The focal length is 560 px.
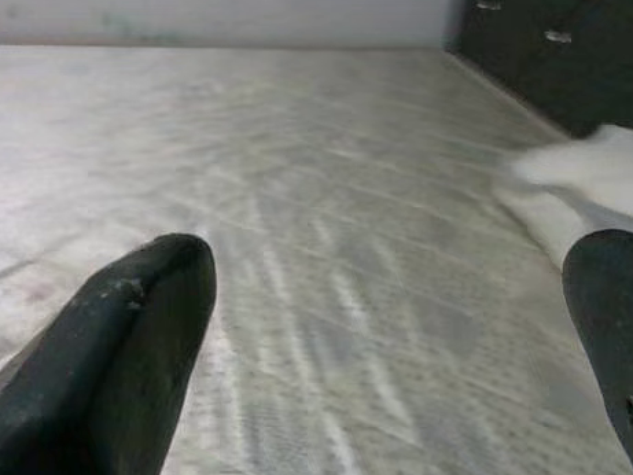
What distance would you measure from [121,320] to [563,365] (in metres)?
0.593

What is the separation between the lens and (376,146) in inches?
37.76

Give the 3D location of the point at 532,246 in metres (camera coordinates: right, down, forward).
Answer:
(0.298, 0.013, 0.752)

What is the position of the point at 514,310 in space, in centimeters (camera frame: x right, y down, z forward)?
(23.2, 8.6, 64.0)

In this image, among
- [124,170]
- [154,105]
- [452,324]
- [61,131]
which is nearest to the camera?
[452,324]

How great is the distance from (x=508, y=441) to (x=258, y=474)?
221mm

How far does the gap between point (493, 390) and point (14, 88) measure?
37.47 inches

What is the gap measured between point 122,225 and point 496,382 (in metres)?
0.479

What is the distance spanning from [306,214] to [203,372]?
0.298 m

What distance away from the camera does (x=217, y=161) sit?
0.867 metres

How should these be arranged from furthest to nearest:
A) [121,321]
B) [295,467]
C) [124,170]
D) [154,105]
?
[154,105] → [124,170] → [295,467] → [121,321]

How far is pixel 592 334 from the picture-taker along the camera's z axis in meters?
0.090

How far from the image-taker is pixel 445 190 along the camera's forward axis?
0.855 meters

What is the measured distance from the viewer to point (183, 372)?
0.304 ft

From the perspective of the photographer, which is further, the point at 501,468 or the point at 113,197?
the point at 113,197

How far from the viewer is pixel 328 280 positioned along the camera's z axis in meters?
0.654

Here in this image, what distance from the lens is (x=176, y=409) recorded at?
0.090m

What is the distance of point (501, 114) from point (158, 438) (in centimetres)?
115.5

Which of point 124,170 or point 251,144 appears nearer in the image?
point 124,170

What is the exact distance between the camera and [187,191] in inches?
31.07

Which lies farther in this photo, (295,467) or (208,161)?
(208,161)

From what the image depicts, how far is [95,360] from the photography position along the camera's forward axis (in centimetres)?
6.4

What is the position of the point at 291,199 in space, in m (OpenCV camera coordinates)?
(-0.034, -0.053, 0.794)
